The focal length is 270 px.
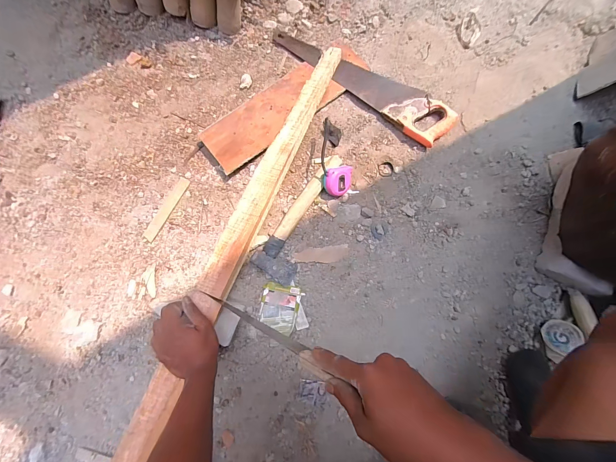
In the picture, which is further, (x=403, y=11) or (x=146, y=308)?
(x=403, y=11)

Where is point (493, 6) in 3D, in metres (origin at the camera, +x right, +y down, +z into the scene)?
(0.558, -0.674, 0.808)

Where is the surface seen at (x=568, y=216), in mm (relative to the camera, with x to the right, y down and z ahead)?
(531, -29, 548)

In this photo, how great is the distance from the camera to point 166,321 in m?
0.46

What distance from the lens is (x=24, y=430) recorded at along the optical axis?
0.56m

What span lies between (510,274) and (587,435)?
0.38 m

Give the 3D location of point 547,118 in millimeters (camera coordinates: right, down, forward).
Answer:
(610, -287, 686)

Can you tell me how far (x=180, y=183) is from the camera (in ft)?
2.15

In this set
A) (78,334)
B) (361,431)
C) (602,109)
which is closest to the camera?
(361,431)

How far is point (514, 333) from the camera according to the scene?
1.947ft

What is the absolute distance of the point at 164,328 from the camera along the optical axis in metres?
0.46

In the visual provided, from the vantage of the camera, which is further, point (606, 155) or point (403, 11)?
point (403, 11)

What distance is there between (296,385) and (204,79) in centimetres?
77.1

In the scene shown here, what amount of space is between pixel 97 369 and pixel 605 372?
2.743 ft

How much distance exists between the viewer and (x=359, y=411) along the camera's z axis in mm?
257

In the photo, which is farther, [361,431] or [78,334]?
[78,334]

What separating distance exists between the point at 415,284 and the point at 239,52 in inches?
29.00

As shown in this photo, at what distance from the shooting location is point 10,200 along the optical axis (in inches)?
25.33

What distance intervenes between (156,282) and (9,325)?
13.34 inches

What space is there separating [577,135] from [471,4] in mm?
488

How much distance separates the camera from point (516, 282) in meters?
0.62

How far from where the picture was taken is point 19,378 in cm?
57.7

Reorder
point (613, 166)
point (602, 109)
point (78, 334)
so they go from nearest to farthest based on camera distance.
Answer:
1. point (613, 166)
2. point (78, 334)
3. point (602, 109)
